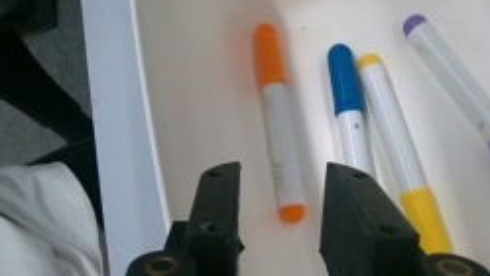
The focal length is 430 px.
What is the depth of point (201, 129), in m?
0.184
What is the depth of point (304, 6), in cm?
28.6
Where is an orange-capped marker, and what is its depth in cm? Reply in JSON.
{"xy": [270, 62], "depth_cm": 27.5}
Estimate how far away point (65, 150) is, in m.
0.511
